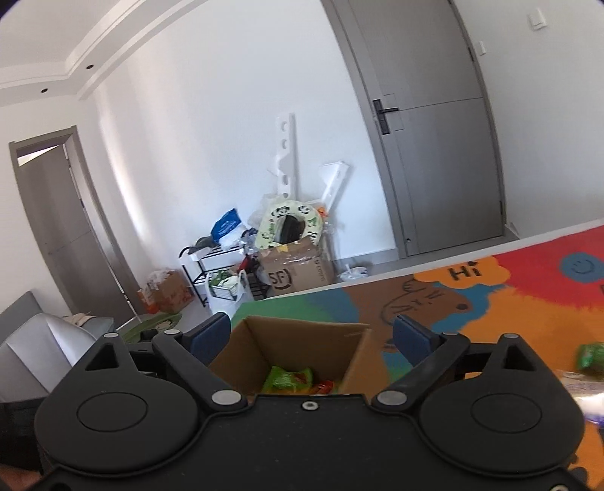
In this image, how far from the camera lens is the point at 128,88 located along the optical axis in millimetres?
1745

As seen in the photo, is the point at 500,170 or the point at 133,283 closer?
the point at 500,170

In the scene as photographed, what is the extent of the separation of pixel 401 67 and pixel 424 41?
0.864 ft

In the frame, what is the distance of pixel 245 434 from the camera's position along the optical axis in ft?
0.149

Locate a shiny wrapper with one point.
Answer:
[581,393]

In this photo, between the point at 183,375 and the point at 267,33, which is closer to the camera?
the point at 183,375

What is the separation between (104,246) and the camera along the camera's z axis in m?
2.176

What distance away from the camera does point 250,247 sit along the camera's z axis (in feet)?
5.785

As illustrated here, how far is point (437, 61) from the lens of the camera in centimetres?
137.1

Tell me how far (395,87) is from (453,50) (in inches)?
20.36

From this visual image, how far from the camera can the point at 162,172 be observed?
6.642 ft

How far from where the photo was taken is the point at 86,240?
6.793ft

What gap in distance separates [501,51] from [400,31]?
2.174 feet

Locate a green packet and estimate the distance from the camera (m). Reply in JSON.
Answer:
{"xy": [287, 378], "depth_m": 0.291}

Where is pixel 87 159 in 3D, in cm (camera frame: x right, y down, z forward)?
(-216.4, -87.2, 201.4)

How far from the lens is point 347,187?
1835 millimetres

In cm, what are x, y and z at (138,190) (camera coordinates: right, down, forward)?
(-151.7, -52.6, 213.7)

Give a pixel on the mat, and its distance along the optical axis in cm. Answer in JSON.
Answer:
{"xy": [529, 302], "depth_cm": 29.8}

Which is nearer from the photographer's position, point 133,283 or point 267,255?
point 267,255

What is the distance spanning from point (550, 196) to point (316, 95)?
149.4 centimetres
